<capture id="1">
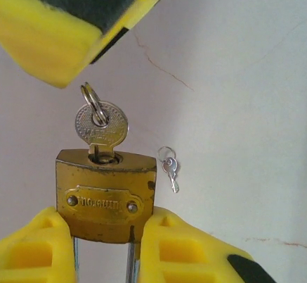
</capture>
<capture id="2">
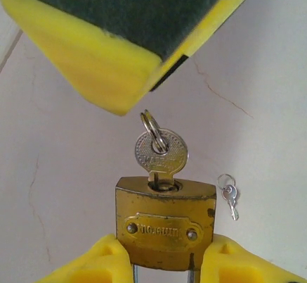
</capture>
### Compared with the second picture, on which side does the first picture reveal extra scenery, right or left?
right

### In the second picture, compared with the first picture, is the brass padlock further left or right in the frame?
right

